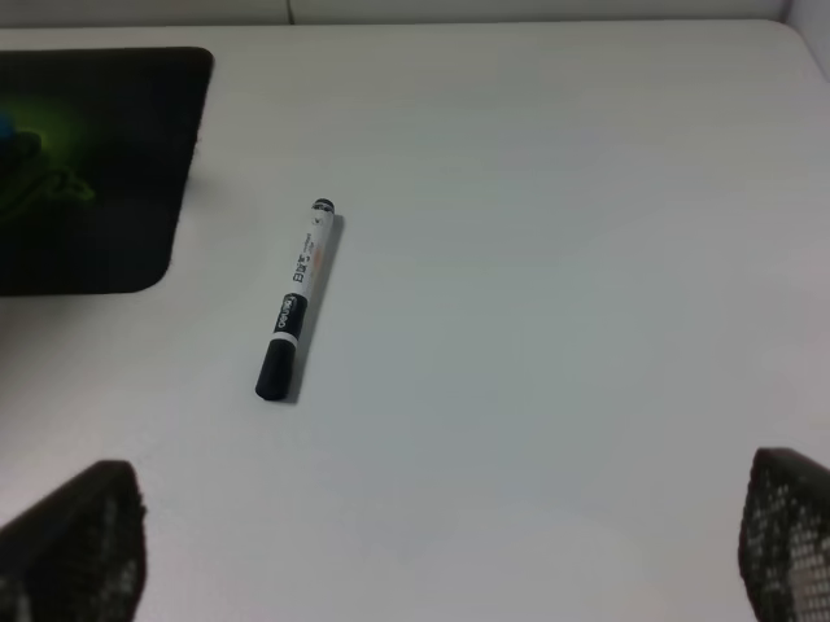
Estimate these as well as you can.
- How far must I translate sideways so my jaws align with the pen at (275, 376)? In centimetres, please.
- 7.6 centimetres left
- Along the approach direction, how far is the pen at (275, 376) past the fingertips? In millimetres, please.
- 270 millimetres
